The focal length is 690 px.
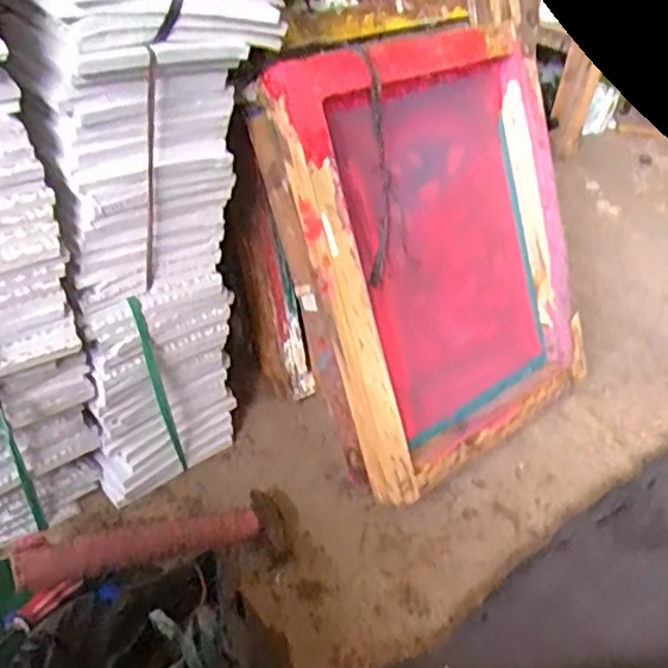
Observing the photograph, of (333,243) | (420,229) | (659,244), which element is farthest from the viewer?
(659,244)

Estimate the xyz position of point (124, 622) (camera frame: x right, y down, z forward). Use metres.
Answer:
(-0.168, 0.231, 0.550)

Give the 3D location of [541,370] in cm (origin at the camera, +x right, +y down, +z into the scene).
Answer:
(27.5, 4.8, 91.2)

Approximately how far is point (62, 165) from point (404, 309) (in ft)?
1.320

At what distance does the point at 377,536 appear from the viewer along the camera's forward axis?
760mm

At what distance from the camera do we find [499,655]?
0.641m

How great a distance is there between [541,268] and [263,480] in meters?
0.441

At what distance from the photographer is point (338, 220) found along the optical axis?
2.191ft

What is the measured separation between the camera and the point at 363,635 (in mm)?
670

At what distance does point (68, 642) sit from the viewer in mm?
521

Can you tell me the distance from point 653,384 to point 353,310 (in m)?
0.520

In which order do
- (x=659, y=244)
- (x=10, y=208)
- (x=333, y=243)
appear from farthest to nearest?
(x=659, y=244) > (x=333, y=243) > (x=10, y=208)

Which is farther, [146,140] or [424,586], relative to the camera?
[424,586]

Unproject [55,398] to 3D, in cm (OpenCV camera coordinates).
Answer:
(-26.8, 6.2, 66.0)

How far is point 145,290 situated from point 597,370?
26.14 inches

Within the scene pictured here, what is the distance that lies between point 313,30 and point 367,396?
38.0cm

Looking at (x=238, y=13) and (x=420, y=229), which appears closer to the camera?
(x=238, y=13)

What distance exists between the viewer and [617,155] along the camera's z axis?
1450mm

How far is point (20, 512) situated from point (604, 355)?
0.807 meters

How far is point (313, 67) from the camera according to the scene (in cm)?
63.8

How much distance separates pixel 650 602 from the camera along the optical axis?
70.8cm

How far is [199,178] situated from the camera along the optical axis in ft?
2.094

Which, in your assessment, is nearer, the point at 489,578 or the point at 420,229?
the point at 489,578
